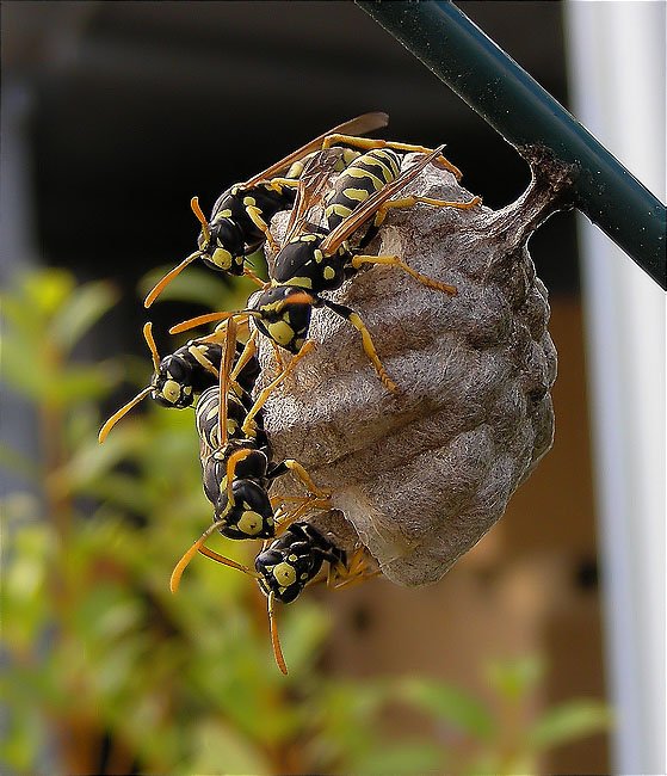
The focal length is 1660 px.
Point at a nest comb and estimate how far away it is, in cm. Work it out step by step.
Pixel: (439, 375)
Endpoints: (382, 572), (525, 149)
Size in pixels = sqrt((525 - 382)**2 + (572 - 149)**2) = 447 px
True size ~ 2.8 cm
Depth = focal length * true size / size in pixels = 1660 * 2.8 / 447 = 10.4 cm
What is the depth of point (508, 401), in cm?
10.4
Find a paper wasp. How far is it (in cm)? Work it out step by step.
Pixel: (332, 248)
Endpoints: (267, 334), (442, 146)
Size in pixels = sqrt((442 - 267)**2 + (334 - 146)**2) = 257 px
True size ~ 1.5 cm
Depth = focal length * true size / size in pixels = 1660 * 1.5 / 257 = 9.7 cm
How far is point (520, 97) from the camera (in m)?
0.084
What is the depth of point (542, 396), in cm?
10.7
